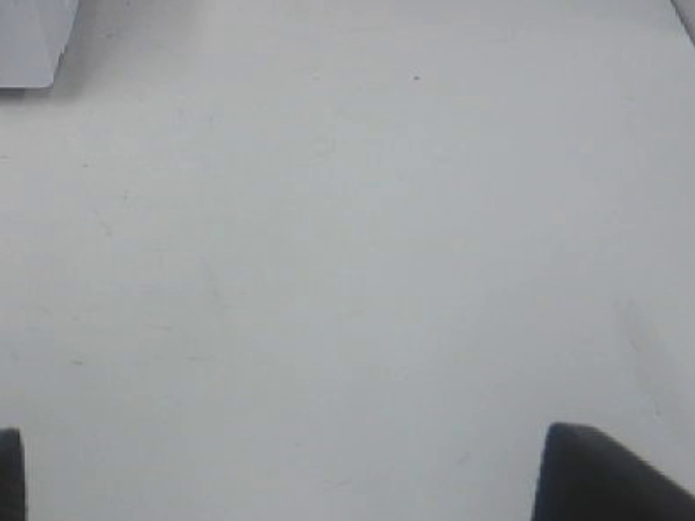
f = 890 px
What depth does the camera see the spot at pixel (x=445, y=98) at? 0.545 m
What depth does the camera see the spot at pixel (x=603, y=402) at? 0.413 m
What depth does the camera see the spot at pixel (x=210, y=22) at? 0.580 m
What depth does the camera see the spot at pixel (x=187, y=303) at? 0.433 m
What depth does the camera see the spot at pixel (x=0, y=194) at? 0.471 m
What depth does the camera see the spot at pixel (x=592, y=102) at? 0.551 m
